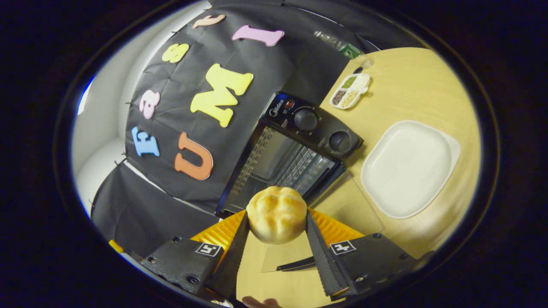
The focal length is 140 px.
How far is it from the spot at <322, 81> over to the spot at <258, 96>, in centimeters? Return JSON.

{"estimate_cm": 33.5}

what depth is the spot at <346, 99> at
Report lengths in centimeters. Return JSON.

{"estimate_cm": 34.1}

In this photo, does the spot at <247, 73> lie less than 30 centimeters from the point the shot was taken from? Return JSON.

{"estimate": false}

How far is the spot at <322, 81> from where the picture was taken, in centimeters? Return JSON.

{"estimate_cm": 55.9}

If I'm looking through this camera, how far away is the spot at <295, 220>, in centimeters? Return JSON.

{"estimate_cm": 11.1}

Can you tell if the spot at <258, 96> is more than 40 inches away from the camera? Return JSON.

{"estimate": false}

